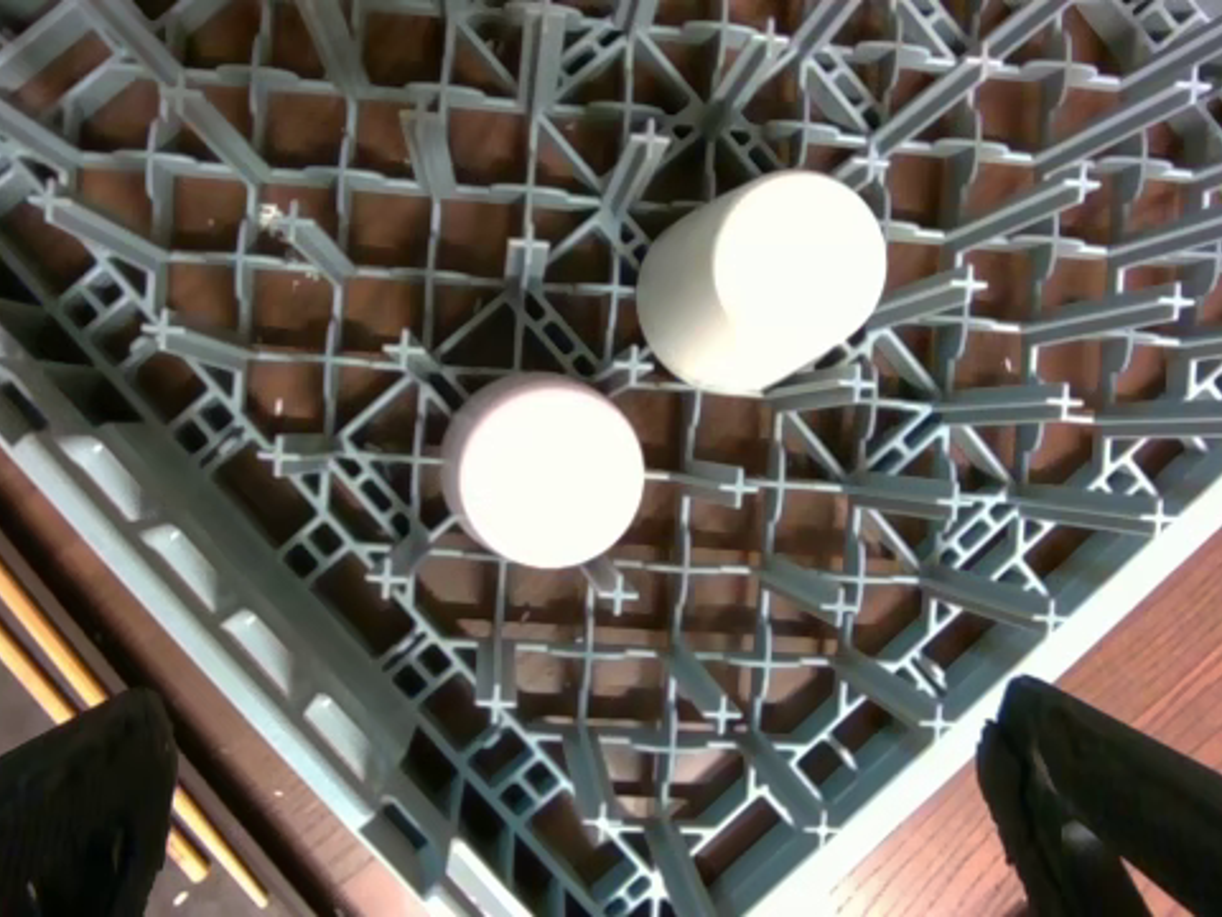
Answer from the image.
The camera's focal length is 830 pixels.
### Tell me how wide the white cup at (762,271) is. [centimeters] Use a full sentence.
The width across the white cup at (762,271) works out to 6.0 cm.

### How long is the white cup at (762,271) from one end to the other, in centimeters? Use a full sentence.
Based on the photo, the length of the white cup at (762,271) is estimated at 9.1 cm.

### Let me check the distance from the white cup at (762,271) to the grey rack at (95,253). [centimeters] Use a full sentence.
distance from the white cup at (762,271) to the grey rack at (95,253) is roughly 26.2 cm

### So how far away from us is the white cup at (762,271) in this picture, in centimeters? Use a full sentence.
The distance between the lens and the white cup at (762,271) is 25.7 cm.

